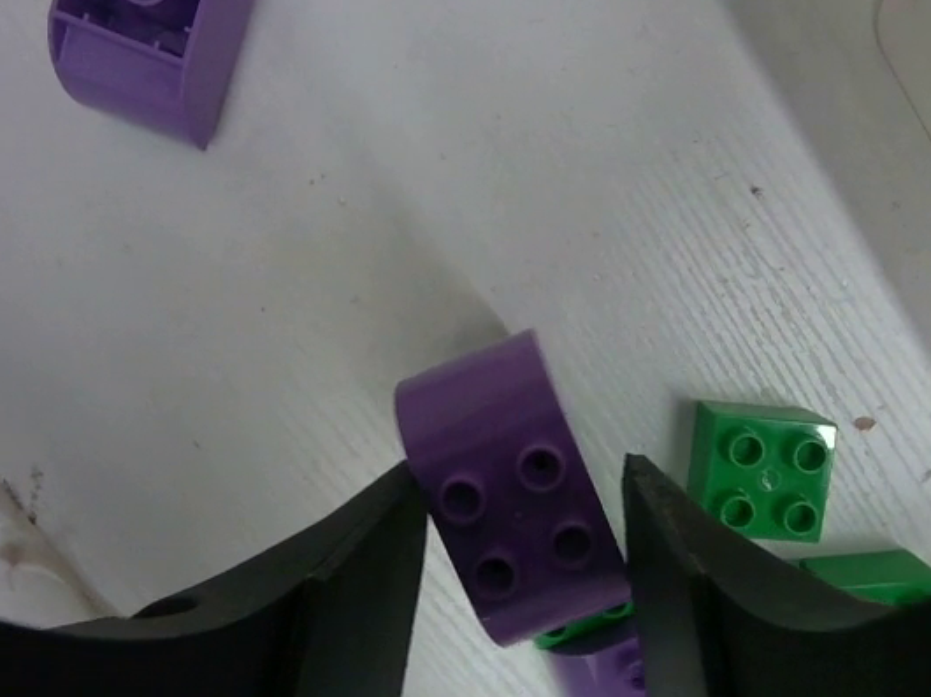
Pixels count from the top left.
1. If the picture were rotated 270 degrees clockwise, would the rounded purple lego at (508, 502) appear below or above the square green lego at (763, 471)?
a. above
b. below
b. below
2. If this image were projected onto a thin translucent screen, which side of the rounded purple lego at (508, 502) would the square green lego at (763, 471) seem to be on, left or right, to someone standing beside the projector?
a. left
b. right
b. right
